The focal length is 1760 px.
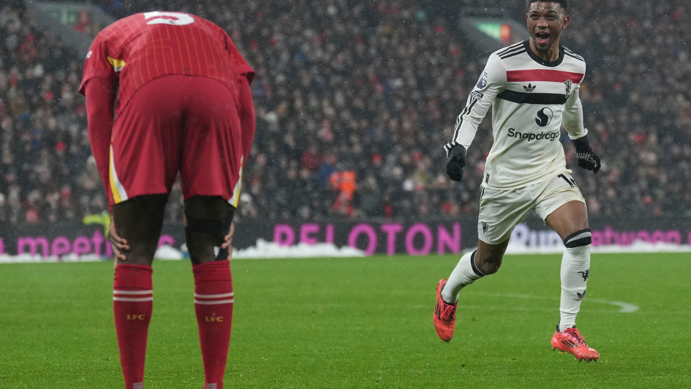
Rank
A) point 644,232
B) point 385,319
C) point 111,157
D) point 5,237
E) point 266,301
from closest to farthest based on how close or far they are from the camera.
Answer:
point 111,157 < point 385,319 < point 266,301 < point 5,237 < point 644,232

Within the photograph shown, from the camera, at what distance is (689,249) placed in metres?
39.9

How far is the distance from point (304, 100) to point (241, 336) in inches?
1215

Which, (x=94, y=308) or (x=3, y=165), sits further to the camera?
(x=3, y=165)

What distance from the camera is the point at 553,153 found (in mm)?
10828

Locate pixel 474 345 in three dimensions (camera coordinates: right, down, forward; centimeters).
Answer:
(86, 100, 1170)

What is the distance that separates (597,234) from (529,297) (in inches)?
809

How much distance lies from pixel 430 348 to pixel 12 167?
24658 mm

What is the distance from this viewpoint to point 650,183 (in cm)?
4494

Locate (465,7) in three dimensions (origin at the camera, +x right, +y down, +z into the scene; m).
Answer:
(3.78, -5.86, 55.34)

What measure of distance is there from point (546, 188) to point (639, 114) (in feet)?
127

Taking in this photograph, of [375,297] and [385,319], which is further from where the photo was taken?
[375,297]

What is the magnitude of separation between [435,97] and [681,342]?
34.8 metres

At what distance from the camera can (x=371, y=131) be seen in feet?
140

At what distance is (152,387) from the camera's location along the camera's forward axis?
27.8ft

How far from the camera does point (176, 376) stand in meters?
9.16

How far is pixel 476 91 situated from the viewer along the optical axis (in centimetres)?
1070

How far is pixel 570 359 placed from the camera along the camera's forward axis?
10531 mm

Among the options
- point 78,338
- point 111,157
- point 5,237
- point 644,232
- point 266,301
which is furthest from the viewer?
point 644,232

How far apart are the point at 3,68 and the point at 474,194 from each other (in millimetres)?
11284

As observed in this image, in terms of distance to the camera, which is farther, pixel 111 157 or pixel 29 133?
pixel 29 133

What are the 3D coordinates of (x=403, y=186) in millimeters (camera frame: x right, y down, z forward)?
(1319, -188, 40312)

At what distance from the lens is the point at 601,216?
1561 inches
